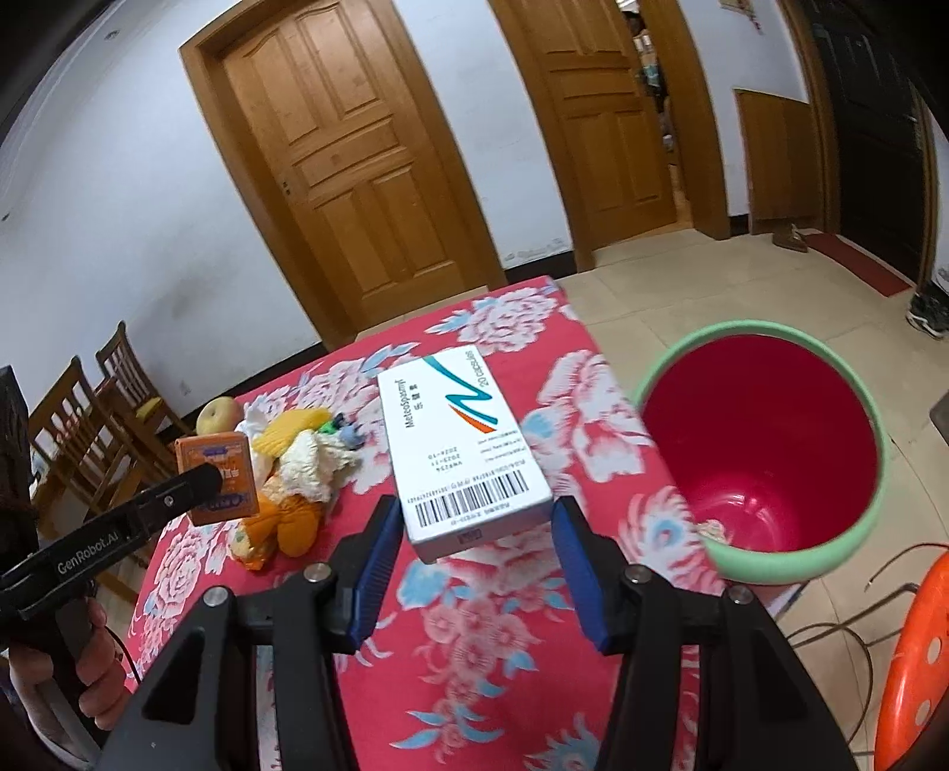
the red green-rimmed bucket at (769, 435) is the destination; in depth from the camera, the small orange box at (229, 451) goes farther
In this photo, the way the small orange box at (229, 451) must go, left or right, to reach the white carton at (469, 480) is right.
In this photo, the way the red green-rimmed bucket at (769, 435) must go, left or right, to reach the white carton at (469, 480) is left.
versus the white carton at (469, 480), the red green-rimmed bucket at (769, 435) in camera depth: farther
